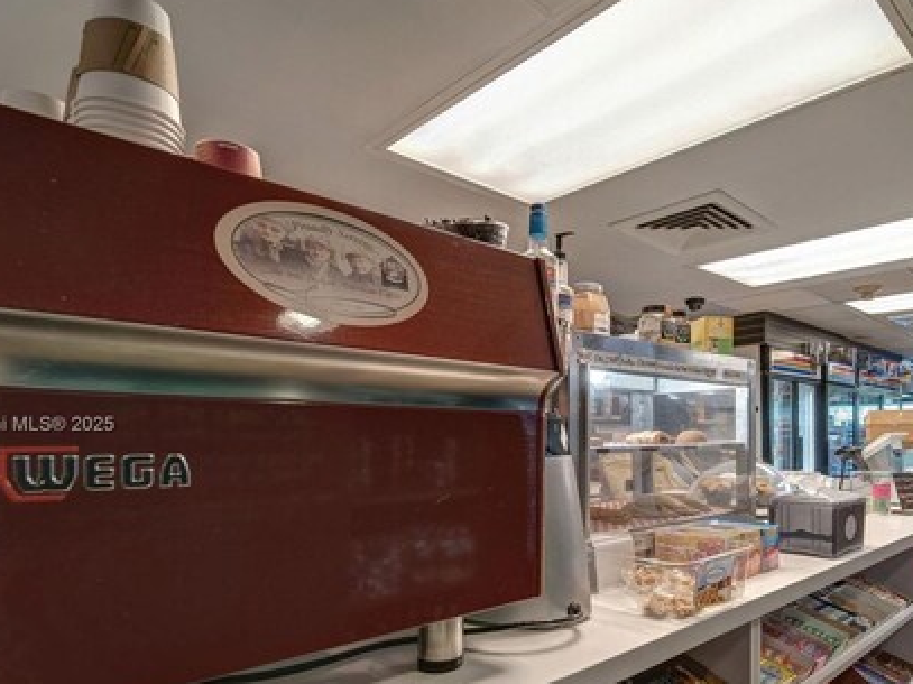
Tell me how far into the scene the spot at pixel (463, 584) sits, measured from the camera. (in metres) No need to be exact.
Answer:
0.66 m
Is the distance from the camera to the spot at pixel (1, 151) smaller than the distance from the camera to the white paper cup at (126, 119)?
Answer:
yes
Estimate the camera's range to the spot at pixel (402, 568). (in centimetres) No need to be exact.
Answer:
61 cm
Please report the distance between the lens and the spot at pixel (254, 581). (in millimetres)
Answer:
532 mm
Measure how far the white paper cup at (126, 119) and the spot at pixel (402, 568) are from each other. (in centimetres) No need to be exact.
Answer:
38 cm
